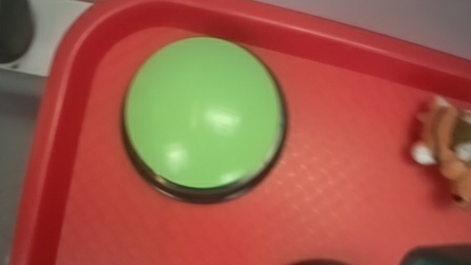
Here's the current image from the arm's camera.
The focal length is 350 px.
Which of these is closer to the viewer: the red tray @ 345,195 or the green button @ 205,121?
the green button

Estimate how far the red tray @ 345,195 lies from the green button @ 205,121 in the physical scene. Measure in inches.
3.6 inches

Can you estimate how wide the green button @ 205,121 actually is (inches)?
2.9 inches

